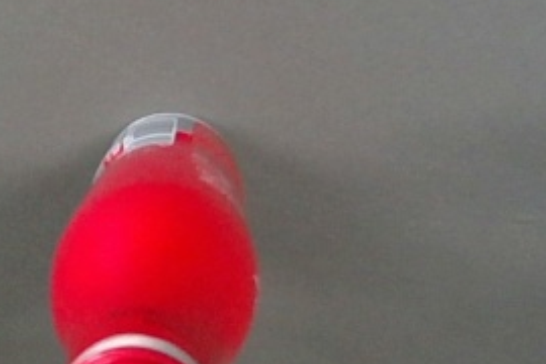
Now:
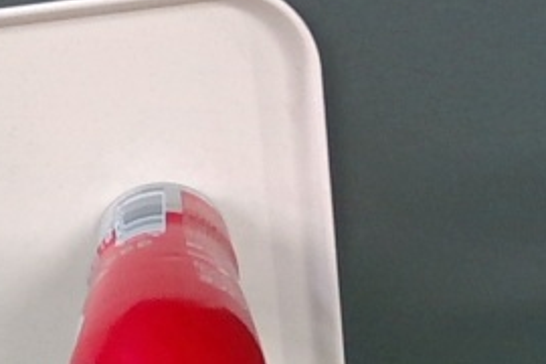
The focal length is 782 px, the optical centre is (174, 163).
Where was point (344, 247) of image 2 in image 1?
out of view
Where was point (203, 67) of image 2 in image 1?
out of view
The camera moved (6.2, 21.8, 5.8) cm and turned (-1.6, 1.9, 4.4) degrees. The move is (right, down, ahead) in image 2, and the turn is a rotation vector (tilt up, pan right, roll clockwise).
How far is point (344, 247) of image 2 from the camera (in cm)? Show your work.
In image 1: out of view, so can't triangulate
Depth ≈ 30.4 cm
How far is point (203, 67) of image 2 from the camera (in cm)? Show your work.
In image 1: out of view, so can't triangulate
Depth ≈ 28.4 cm
